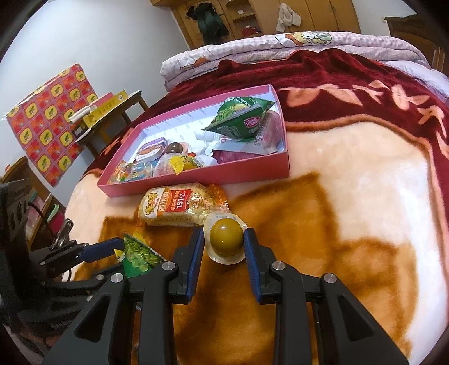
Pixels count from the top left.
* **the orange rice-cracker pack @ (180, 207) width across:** 4 cm
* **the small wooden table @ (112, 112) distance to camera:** 100 cm
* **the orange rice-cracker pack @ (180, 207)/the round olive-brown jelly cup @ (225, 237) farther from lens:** the orange rice-cracker pack
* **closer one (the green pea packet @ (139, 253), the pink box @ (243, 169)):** the green pea packet
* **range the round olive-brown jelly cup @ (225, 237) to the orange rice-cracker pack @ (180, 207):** 6 cm
